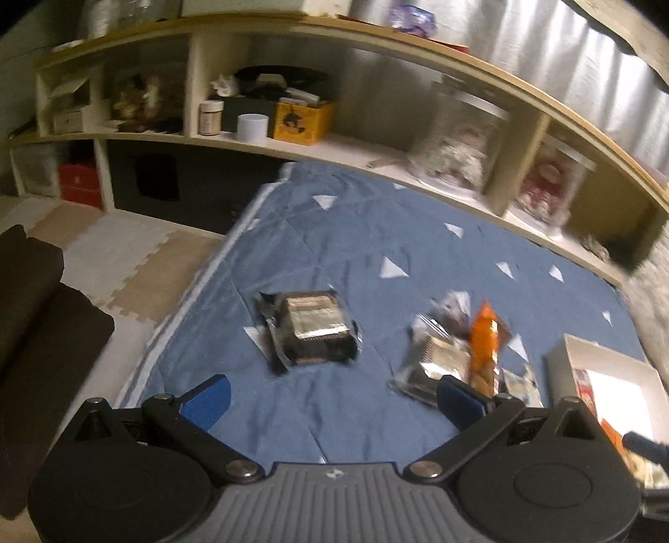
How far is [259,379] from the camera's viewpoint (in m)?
0.250

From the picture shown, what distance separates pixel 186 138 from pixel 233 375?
1.953 ft

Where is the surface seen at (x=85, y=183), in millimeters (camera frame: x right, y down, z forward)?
(-798, -396, 709)

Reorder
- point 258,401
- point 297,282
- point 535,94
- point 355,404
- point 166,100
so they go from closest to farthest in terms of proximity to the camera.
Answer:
point 258,401, point 355,404, point 297,282, point 535,94, point 166,100

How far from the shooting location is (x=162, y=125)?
585mm

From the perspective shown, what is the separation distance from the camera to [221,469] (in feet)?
0.201

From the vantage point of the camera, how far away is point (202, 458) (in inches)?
2.55

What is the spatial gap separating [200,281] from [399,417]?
24.7cm

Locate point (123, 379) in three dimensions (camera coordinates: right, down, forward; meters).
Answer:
(-0.353, 0.123, 0.430)

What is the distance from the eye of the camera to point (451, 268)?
41.6 centimetres

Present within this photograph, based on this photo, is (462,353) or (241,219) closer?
(462,353)

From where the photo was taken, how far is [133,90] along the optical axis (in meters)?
0.591

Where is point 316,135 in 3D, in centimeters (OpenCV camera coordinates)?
(-3.8, -37.5, 61.3)

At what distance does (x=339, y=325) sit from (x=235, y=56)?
0.735 meters

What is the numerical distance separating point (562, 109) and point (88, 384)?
38.21 inches

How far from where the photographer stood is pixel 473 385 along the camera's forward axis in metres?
0.277

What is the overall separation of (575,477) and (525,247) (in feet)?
1.982

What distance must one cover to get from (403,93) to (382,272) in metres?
0.603

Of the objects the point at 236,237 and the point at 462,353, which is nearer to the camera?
the point at 462,353

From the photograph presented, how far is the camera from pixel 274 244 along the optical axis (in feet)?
1.200

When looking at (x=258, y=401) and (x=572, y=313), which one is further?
(x=572, y=313)

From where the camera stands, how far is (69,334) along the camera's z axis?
1.126 ft

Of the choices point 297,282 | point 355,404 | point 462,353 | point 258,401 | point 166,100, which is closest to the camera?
point 258,401
